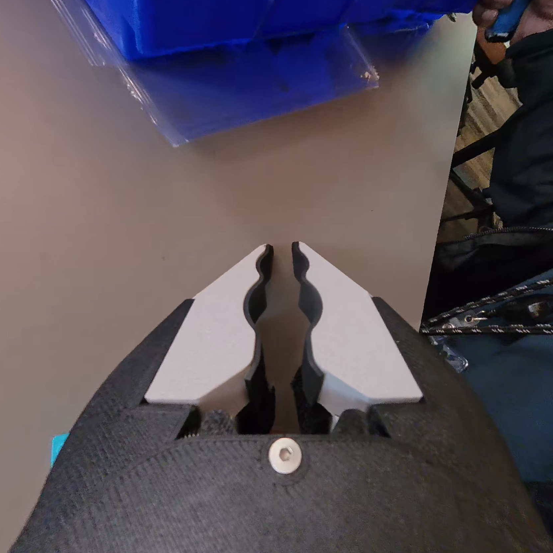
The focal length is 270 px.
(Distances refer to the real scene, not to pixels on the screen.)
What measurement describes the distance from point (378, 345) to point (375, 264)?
131 millimetres

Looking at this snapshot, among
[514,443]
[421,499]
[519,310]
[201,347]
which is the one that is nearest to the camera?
[421,499]

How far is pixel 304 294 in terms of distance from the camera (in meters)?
0.108

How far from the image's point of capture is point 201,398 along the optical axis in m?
0.065

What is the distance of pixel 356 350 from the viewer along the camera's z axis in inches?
2.96

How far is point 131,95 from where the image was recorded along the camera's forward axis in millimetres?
134

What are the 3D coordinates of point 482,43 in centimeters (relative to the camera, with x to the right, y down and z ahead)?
(61.6, -69.1, 77.7)

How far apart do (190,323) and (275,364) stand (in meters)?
0.073

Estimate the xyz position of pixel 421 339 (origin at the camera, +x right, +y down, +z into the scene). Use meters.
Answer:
(0.044, 0.019, 0.078)

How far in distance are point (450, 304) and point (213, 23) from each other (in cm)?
30.8

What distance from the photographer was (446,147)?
283mm

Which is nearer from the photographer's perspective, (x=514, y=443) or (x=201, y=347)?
(x=201, y=347)

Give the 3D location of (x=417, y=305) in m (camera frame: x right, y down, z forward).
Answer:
(0.115, 0.024, 0.212)

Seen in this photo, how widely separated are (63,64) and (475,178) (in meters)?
2.627

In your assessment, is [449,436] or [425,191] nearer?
[449,436]

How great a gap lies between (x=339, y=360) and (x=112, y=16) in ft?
0.555

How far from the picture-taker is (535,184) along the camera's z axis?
0.986 feet

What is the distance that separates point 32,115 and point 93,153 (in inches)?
0.94

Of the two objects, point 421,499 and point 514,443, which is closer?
point 421,499

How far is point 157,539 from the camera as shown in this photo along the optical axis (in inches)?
1.63

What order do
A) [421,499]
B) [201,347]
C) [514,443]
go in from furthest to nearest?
[514,443] → [201,347] → [421,499]

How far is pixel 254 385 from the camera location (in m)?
0.073

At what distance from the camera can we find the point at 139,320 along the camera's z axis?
119 mm
